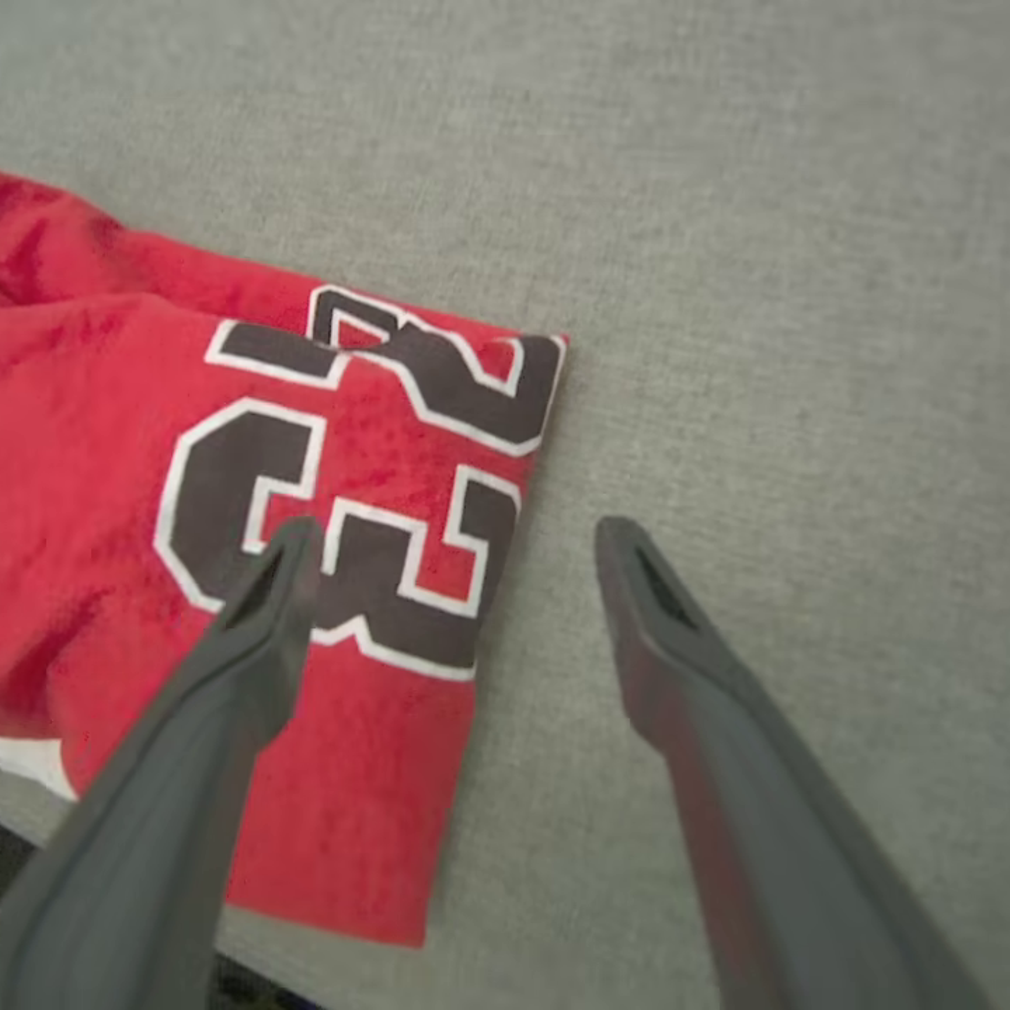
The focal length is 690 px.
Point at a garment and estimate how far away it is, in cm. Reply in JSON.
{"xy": [86, 394], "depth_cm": 16.0}
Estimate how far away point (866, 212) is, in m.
0.165
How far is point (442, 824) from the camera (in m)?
0.154
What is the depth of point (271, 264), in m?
0.202
